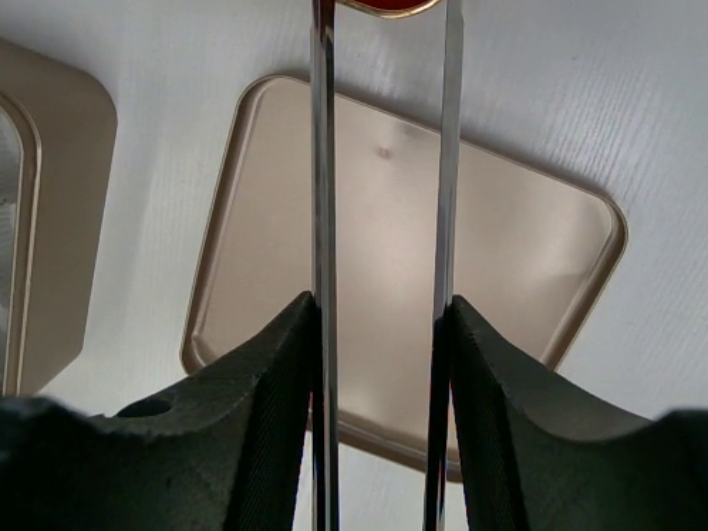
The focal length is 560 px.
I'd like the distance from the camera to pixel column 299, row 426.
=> Maybe 11.2 centimeters.
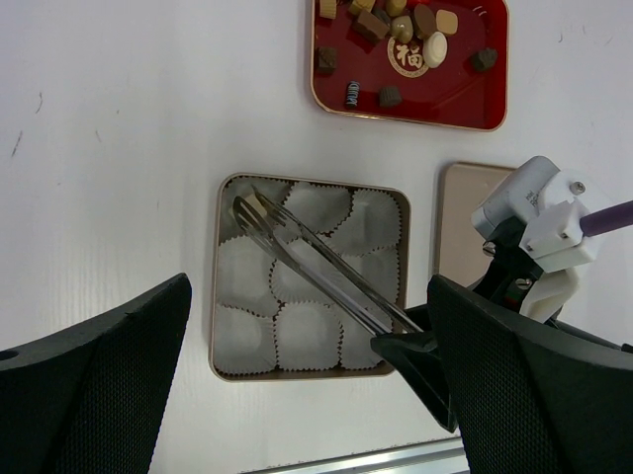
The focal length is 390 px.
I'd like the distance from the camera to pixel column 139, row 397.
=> Maybe 10.6 centimeters.
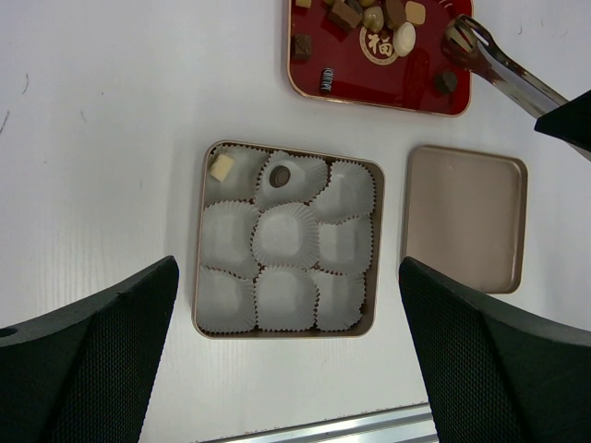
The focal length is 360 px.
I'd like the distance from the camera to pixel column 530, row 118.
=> Maybe 50.1 centimeters.
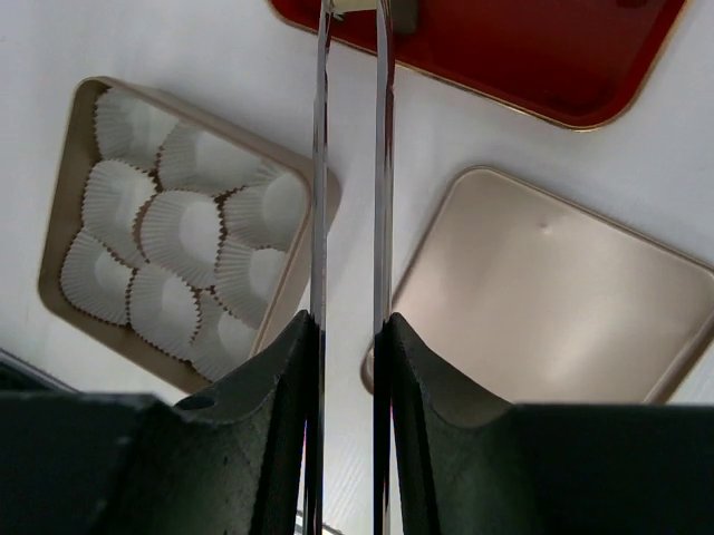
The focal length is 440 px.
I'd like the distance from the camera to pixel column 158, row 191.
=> Maybe 31.5 centimeters.
